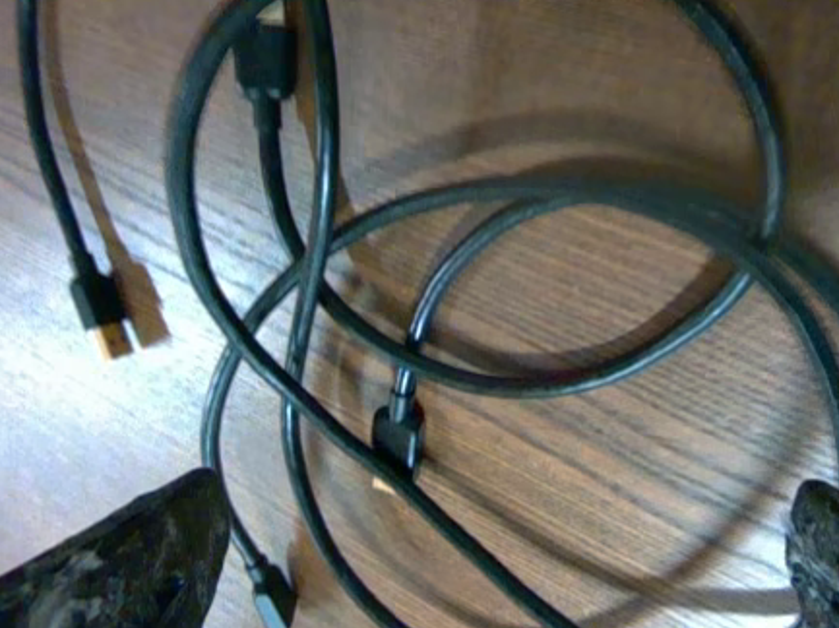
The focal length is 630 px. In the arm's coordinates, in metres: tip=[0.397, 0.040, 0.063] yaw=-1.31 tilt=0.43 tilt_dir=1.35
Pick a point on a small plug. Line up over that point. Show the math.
Small plug: at (95, 289)
Going straight down, the gripper lands at: (618, 366)
Offset right in the image: about -0.189 m
Offset up in the image: about 0.002 m
Image right, in the arm's axes = (cos(yaw), sin(yaw)) = (cos(-1.31), sin(-1.31)) = (0.258, -0.966)
Image up, in the arm's axes = (-sin(yaw), cos(yaw)) = (0.966, 0.258)
Move = offset right * image right + offset up * image up = -0.189 * (0.258, -0.966) + 0.002 * (0.966, 0.258) = (-0.047, 0.183) m
New position = tip + move = (0.397, 0.040) + (-0.047, 0.183) = (0.350, 0.223) m
Distance to move = sqrt((-0.047)^2 + 0.183^2) = 0.189 m
Already lined up (within 0.02 m)? 0.189 >= 0.02, so no
